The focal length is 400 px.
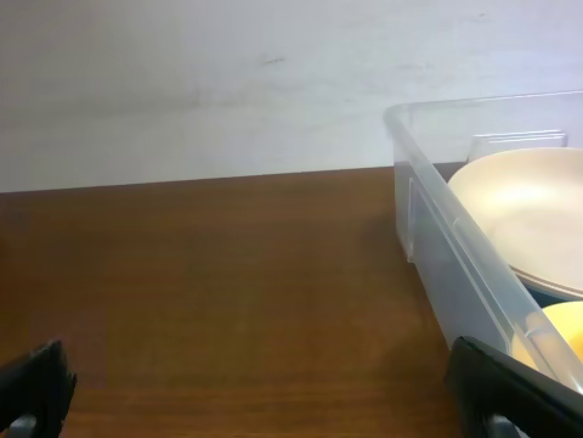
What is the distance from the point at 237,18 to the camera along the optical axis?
525 mm

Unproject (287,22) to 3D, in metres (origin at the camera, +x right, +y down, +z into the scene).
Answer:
(-0.007, -0.263, 0.527)

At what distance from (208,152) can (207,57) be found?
141 mm

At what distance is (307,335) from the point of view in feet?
1.096

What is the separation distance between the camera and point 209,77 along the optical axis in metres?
0.561

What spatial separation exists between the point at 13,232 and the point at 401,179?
51.7 cm

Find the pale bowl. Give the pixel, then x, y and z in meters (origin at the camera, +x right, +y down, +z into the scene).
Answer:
(560, 219), at (0.257, 0.001, 0.394)

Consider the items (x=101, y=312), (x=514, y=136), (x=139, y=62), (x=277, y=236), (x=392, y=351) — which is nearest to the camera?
(x=392, y=351)

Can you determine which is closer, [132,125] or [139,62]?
[139,62]

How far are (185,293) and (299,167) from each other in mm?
308

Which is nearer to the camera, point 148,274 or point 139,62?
point 148,274

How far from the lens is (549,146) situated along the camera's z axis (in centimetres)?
41.2

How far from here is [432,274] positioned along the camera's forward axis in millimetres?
332

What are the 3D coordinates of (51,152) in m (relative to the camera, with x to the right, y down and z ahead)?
(-0.393, -0.109, 0.617)

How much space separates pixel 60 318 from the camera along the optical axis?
0.370 metres

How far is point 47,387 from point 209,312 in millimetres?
289

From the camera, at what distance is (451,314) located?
291 mm

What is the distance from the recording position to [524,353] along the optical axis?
0.514 ft
